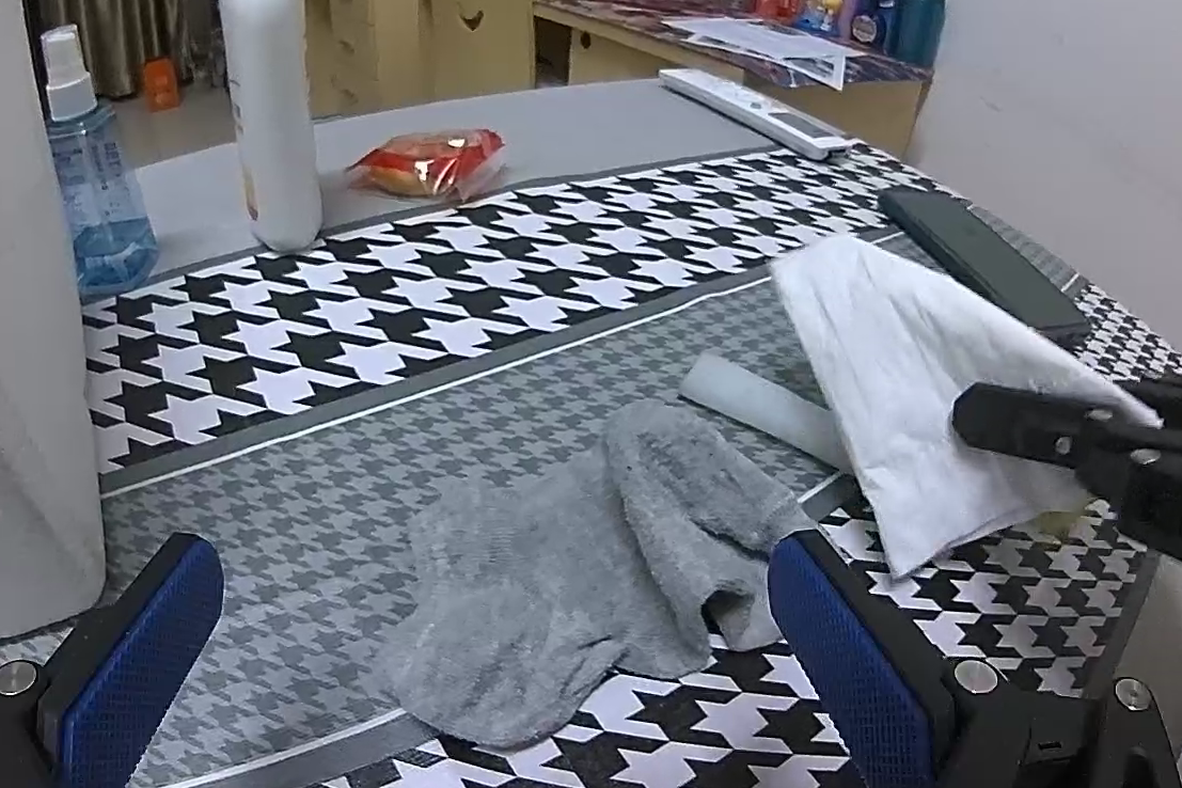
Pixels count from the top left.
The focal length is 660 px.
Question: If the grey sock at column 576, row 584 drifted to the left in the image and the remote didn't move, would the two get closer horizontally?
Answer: no

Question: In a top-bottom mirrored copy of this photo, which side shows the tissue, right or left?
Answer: right

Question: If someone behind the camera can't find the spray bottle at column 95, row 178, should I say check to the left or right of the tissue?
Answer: left

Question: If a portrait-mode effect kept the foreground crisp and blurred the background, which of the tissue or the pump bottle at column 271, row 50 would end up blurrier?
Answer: the pump bottle

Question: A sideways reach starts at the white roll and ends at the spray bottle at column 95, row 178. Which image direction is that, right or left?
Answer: left

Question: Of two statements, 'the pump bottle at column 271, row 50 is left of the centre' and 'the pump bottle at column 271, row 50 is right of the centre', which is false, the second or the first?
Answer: the second

